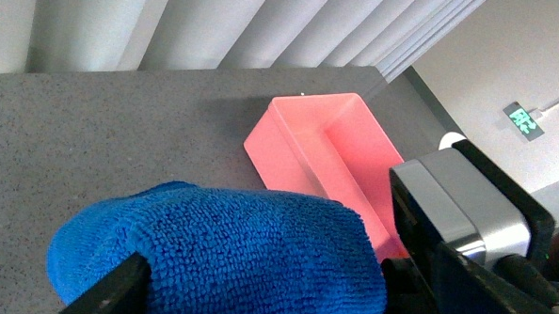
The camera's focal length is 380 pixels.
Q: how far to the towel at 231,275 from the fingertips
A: 2 centimeters
